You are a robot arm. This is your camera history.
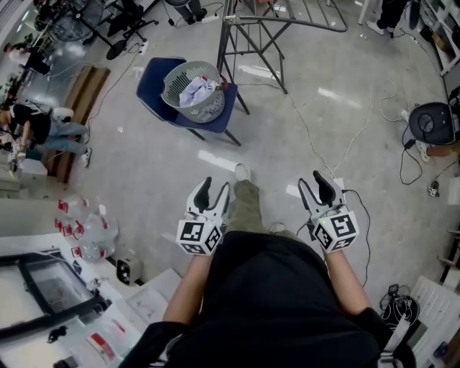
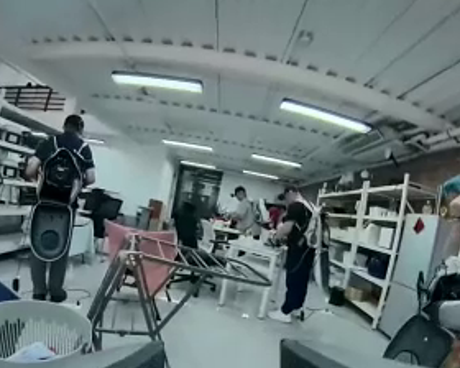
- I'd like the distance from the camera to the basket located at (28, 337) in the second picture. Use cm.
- ~56 cm.
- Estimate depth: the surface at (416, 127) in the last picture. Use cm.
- ~303 cm.
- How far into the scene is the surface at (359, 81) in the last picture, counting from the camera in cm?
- ~271 cm.
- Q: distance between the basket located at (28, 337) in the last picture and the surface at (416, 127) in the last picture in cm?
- ~429 cm.
